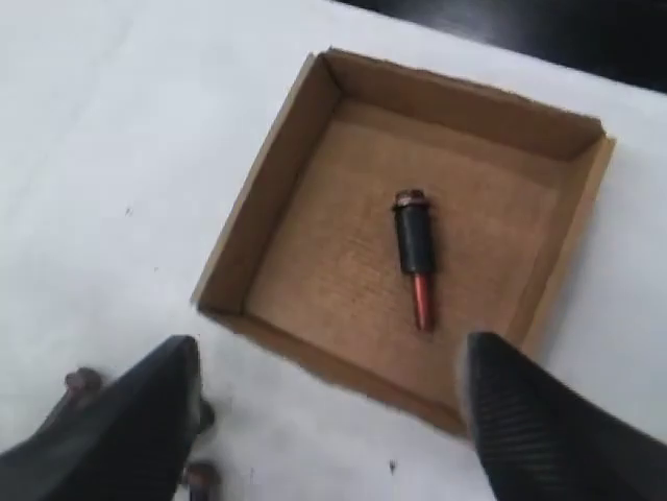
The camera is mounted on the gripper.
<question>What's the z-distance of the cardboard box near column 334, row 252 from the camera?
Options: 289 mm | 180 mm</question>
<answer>289 mm</answer>
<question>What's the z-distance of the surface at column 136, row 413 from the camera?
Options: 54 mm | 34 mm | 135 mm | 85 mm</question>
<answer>85 mm</answer>
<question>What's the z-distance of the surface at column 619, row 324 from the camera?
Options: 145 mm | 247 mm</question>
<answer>247 mm</answer>
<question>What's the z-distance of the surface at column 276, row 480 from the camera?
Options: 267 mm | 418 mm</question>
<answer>267 mm</answer>
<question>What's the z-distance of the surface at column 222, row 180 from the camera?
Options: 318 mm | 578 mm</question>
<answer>318 mm</answer>
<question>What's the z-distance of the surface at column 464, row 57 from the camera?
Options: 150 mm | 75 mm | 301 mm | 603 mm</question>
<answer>301 mm</answer>
